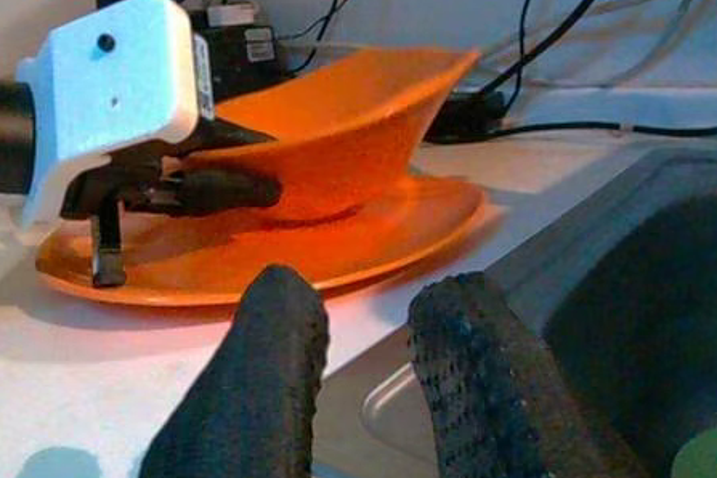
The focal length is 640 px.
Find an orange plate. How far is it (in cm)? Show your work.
Pixel: (182, 262)
Endpoints: (43, 276), (474, 219)
Apparent size = √((474 − 43)² + (276 − 219)²) = 435 px
Actual size ≈ 20.5 cm
Distance = focal length × actual size / apparent size = 640 × 20.5 / 435 = 30.2 cm
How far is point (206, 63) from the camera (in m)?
0.233
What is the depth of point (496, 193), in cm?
42.3
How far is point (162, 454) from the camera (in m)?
0.064
